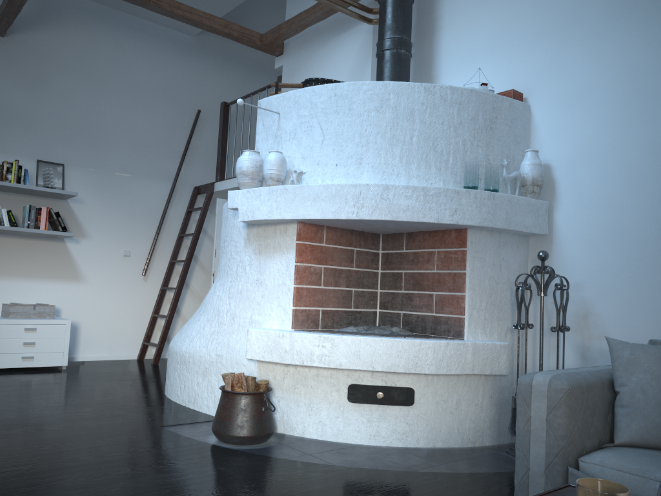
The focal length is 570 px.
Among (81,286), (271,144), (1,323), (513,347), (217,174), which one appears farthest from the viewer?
(217,174)

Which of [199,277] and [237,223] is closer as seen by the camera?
[237,223]

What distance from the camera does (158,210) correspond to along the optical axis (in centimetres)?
725

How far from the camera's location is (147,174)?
7175 mm

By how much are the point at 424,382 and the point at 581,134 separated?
1.90 m

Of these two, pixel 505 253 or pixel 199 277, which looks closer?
pixel 505 253

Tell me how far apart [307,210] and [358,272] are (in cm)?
72

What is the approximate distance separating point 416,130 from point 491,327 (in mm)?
1366

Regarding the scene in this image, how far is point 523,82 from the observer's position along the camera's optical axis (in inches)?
161

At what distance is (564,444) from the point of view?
7.64ft

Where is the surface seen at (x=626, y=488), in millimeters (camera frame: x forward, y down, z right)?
(1067, 448, 552)

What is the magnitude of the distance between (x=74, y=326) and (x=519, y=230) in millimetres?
5155

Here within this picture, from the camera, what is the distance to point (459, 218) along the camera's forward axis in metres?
3.53

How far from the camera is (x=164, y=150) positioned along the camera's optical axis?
733cm

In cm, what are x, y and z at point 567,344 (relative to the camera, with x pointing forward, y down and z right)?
(368, 62, 152)

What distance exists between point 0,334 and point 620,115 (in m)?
5.62

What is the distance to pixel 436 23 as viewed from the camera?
189 inches

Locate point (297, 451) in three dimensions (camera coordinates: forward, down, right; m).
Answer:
(3.30, 1.17, -0.19)

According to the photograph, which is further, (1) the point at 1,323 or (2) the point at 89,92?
(2) the point at 89,92

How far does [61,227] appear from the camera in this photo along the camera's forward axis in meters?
6.15

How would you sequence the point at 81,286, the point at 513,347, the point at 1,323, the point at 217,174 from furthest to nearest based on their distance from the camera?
the point at 217,174 > the point at 81,286 > the point at 1,323 > the point at 513,347

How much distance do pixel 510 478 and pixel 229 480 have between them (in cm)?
143

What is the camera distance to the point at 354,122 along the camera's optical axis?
375cm
